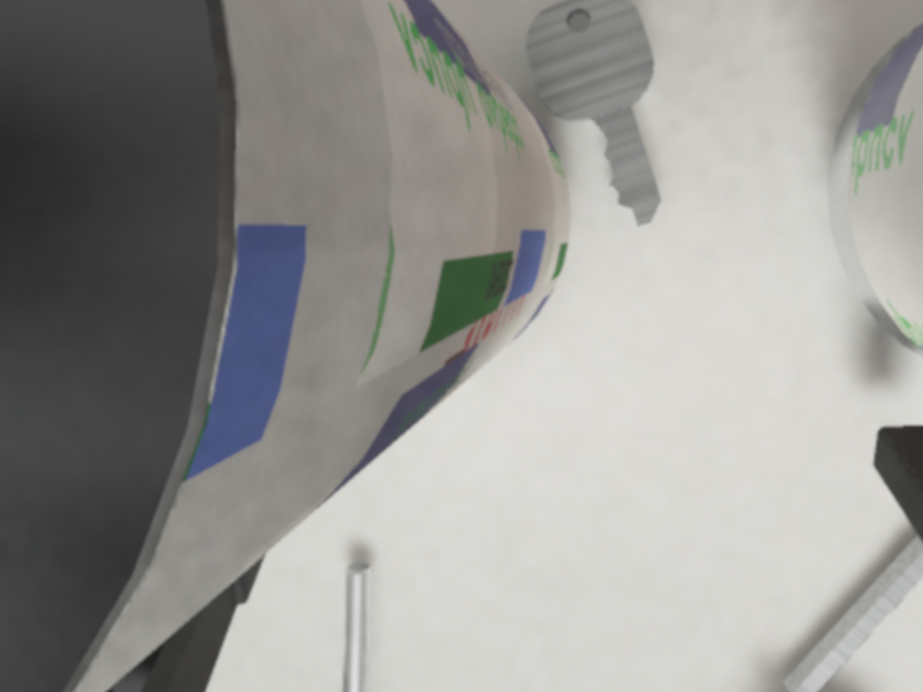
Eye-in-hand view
Operator: The surface at (605, 306): lateral and vertical shift needed to align the TCP in cm? Use signs: + is left and up.
Robot: [-0.5, 1.5]
Operator: Would the gripper have to move left or right to meet the can?
Robot: left
Operator: In 3D, how far are the fingertips from the driver bit at (909, 568) in cm?
Robot: 5.7
Operator: how much do we translate the arm in the plane normal to the approach direction to target the key
Give it in cm. Use signs: + is left and up.
Robot: [-0.4, 5.1]
Operator: What is the two-direction offset between the gripper axis and the surface at (466, 590) in cm? Count left and up as positive.
Robot: [1.9, -3.4]
Operator: What is the remaining forward travel for the fingers to reach the key in cm?
Robot: 3.2
